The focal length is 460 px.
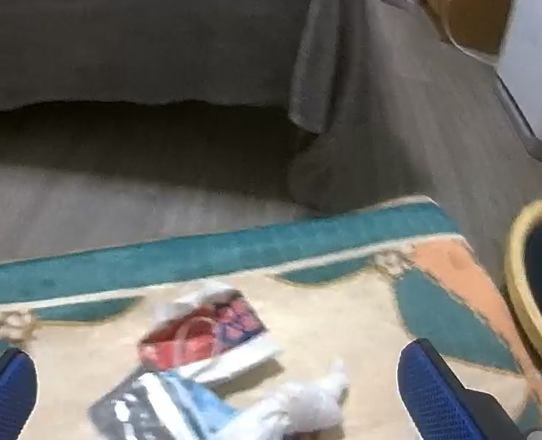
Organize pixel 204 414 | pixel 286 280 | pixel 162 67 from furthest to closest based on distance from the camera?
pixel 162 67 → pixel 286 280 → pixel 204 414

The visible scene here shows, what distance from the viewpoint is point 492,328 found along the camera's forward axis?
0.345m

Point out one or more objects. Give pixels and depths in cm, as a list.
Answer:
- patterned mat (367, 238): 40.0 cm

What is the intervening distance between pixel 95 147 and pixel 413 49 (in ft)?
3.393

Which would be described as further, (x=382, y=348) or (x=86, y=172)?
(x=86, y=172)

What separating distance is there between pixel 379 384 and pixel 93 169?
0.676 m

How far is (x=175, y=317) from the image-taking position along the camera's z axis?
12.02 inches

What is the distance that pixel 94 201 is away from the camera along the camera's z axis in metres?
0.747

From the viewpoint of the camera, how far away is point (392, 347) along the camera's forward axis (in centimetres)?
33.6

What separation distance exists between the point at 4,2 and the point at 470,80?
4.024 feet

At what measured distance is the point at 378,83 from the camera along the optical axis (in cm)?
113.4

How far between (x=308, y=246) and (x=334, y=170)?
18.68 inches

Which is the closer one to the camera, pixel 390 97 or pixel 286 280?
pixel 286 280

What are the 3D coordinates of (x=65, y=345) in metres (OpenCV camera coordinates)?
(-0.154, 0.096, 0.310)

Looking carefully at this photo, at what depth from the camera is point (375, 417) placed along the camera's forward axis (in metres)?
0.298

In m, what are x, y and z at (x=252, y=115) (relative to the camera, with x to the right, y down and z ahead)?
(-0.038, -0.226, 0.967)

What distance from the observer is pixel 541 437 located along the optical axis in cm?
6.8

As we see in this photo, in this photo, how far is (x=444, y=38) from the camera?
1.438 metres
